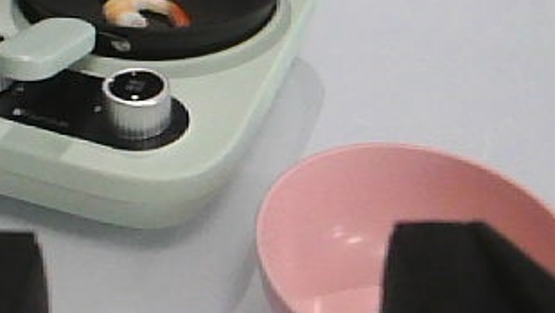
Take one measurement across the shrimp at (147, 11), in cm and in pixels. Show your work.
Physical size ≈ 4.7 cm
Opposite edges: (103, 11), (185, 11)
Size in pixels = 185 - 103 = 82 px
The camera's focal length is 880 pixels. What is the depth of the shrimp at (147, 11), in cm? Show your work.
Depth = focal length * physical size / size in pixels = 880 * 4.7 / 82 = 50.4 cm
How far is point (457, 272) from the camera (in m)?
0.095
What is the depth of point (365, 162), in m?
0.406
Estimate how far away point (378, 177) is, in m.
0.406
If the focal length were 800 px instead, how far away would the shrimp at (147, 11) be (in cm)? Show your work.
Depth = focal length * physical size / size in pixels = 800 * 4.7 / 82 = 45.9 cm
